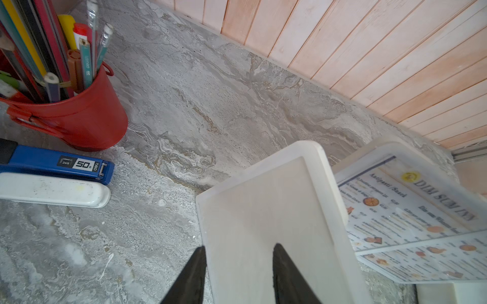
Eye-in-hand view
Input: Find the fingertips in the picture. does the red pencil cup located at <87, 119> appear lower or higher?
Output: higher
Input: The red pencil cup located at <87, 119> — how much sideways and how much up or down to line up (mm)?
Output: 175 mm to the left, 34 mm up
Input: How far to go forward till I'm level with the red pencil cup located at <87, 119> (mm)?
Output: 131 mm
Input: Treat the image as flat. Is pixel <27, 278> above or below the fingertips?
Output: below
